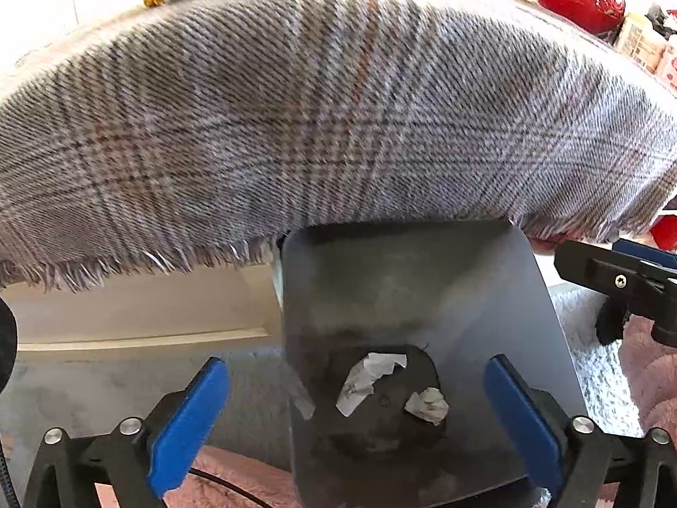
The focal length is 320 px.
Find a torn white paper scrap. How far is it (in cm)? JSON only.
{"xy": [366, 381], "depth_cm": 16.5}
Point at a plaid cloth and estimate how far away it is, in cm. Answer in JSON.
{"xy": [306, 109], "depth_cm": 12.2}
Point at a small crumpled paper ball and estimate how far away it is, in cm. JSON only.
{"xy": [427, 405], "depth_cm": 16.1}
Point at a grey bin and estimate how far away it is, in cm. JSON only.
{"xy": [409, 274], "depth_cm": 20.3}
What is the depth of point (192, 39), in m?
0.083
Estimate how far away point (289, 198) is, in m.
0.169
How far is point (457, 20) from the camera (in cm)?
9.6
